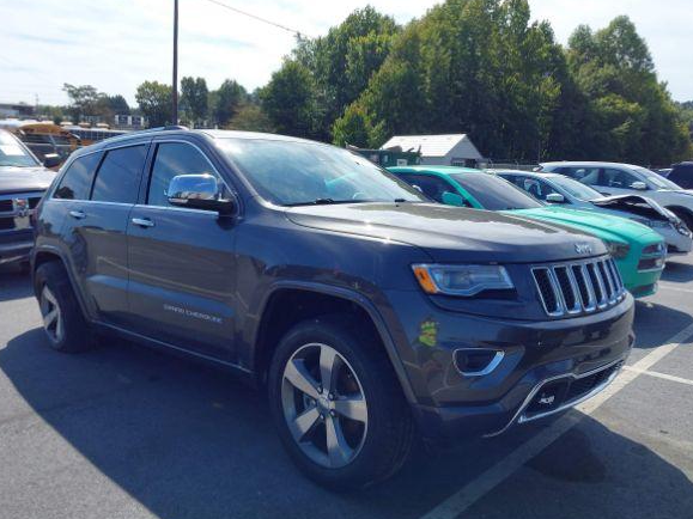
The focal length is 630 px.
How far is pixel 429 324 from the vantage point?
264 cm

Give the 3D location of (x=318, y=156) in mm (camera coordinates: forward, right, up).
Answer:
(4253, -186, 697)

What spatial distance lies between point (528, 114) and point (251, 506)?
49537mm

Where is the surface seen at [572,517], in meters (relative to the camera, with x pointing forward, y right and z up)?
(2.91, 1.04, -1.19)

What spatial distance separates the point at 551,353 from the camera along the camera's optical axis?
2738mm

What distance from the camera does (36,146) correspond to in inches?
759

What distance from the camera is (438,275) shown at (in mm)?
2710

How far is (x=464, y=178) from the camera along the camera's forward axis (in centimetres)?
775

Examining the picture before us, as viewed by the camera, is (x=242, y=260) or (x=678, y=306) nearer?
(x=242, y=260)

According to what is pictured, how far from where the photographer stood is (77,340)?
197 inches

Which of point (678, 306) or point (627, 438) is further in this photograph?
point (678, 306)

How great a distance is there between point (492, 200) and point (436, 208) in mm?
3792

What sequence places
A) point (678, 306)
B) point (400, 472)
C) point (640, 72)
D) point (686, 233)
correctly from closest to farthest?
point (400, 472)
point (678, 306)
point (686, 233)
point (640, 72)

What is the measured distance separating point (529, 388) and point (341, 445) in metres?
0.93

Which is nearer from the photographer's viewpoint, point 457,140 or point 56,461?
point 56,461

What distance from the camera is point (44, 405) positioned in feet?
13.4

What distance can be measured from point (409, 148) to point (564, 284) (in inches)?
1073

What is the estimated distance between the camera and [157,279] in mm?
3937

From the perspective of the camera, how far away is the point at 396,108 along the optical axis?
46.0 meters

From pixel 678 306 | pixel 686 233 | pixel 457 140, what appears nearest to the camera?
pixel 678 306

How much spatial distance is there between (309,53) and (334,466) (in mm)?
65292

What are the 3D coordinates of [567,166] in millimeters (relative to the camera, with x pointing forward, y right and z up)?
(13832, 4814, 2017)

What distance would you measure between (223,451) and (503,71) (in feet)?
165
